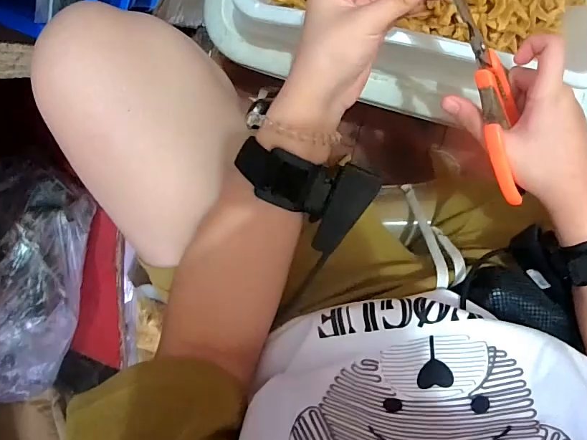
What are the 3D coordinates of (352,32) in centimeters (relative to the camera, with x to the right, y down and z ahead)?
(3.4, -11.7, 25.7)

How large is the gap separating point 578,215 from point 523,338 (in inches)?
3.89

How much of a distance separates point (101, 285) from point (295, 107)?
1.625 ft

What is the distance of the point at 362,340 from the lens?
0.309 metres

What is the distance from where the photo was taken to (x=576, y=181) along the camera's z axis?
0.265m

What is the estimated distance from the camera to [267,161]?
28.6cm

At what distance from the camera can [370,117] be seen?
789 mm

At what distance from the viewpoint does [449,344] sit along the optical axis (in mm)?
281

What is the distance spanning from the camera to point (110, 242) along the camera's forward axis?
61.1 cm

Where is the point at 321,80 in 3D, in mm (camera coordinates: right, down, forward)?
(16, -87, 267)

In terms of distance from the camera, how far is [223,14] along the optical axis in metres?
0.483

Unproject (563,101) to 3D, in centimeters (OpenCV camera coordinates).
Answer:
(18.6, -8.1, 25.7)

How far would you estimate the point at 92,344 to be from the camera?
67.0cm

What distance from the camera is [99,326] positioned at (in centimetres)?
65.5
